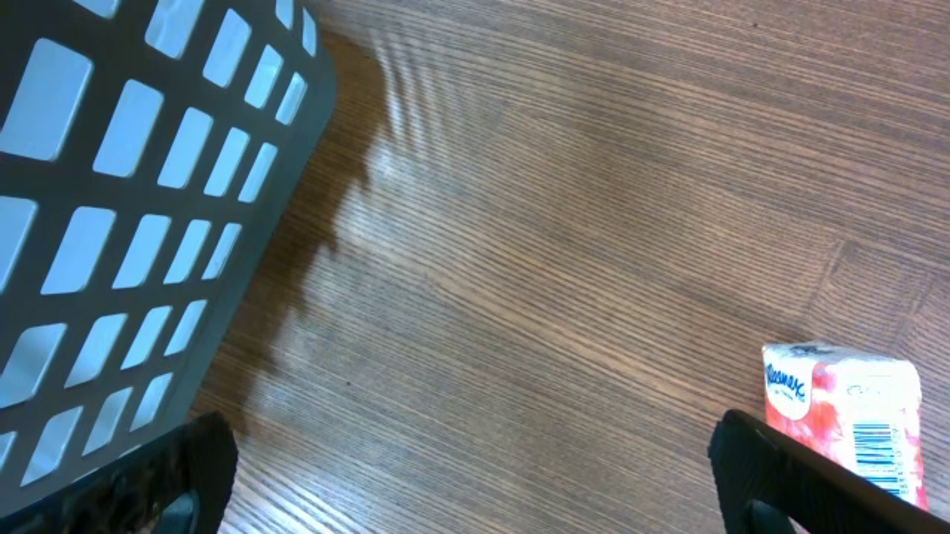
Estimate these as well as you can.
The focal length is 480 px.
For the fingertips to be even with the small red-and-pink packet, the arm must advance 2.2 inches.
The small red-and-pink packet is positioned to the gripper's right.
